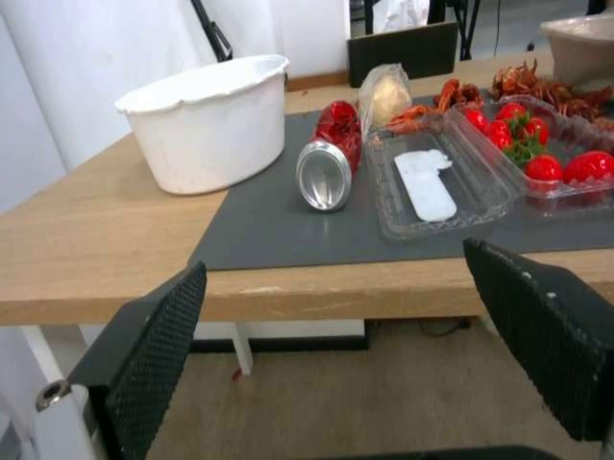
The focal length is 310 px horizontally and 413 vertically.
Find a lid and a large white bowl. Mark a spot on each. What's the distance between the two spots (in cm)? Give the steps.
Lid: pixel (322, 167), depth ≈ 30.1 cm
Large white bowl: pixel (208, 123), depth ≈ 35.5 cm
Gap in the image plane ≈ 13.5 cm
Depth gap = 35.5 - 30.1 = 5.4 cm
Distance = sqrt(gap in the image plane^2 + depth gap^2) = sqrt(13.5^2 + 5.4^2) = 14.5 cm
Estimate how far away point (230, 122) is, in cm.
36.5
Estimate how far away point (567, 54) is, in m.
0.438
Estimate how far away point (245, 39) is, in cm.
82.3
